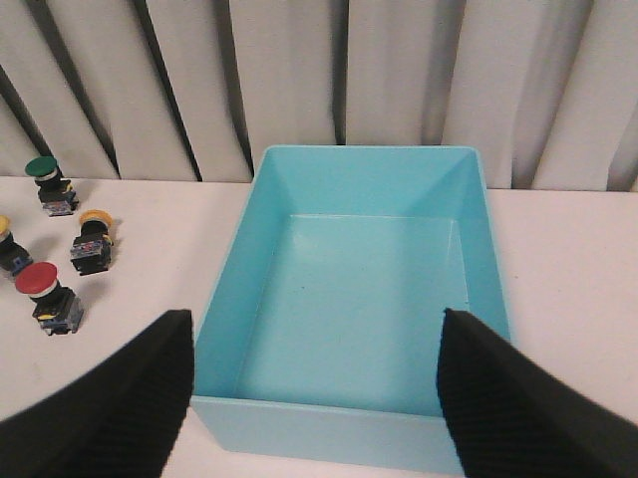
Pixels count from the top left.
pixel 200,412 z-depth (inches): 13.9
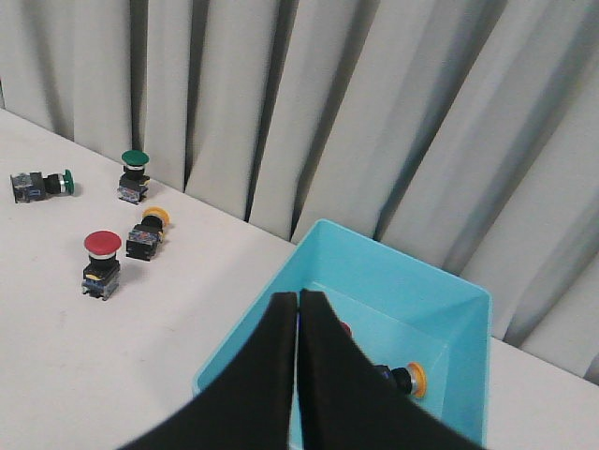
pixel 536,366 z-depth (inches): 24.7
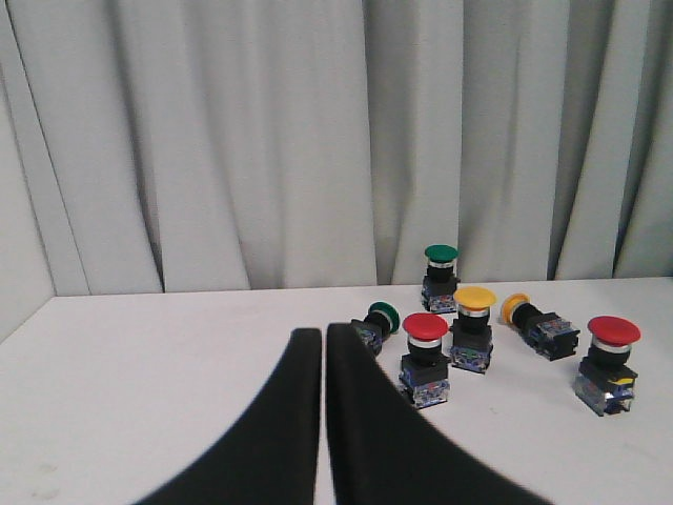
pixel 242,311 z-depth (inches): 24.4
